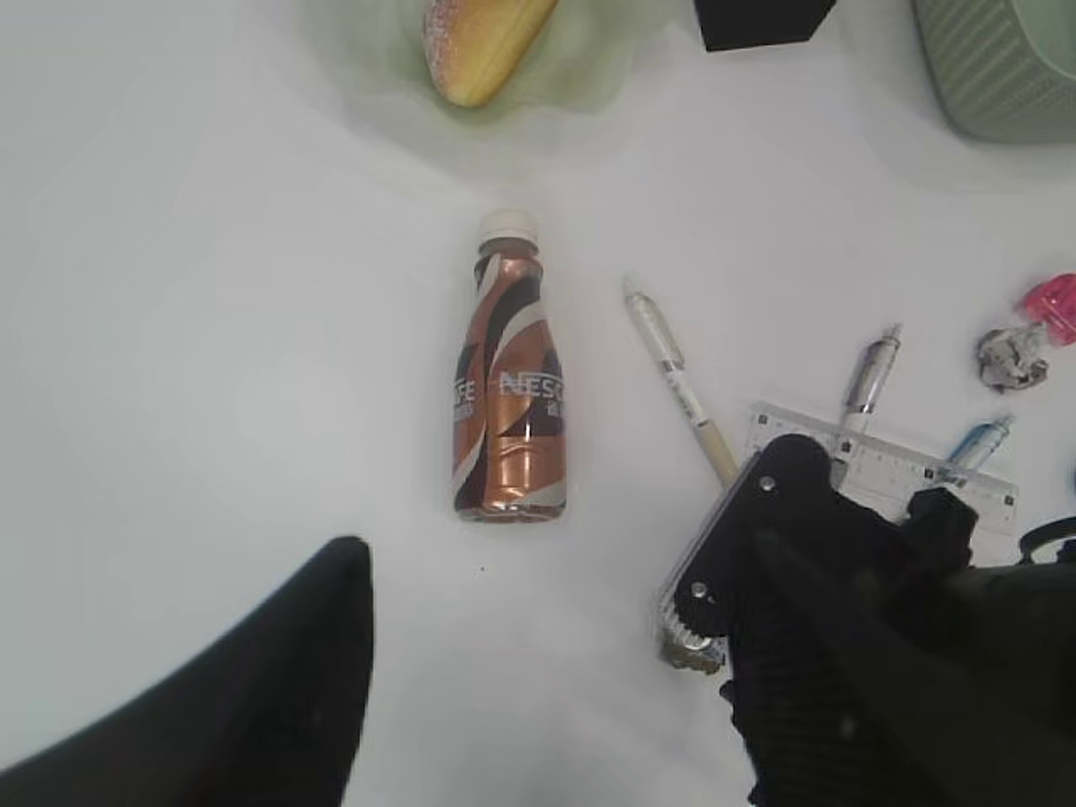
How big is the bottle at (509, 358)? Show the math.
Real size ~ 16.4 cm
Edges: (509, 210), (509, 520)
Size in pixels = 520 - 210 = 310 px
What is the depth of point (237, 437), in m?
0.436
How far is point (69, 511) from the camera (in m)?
0.418
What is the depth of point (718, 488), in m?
0.466
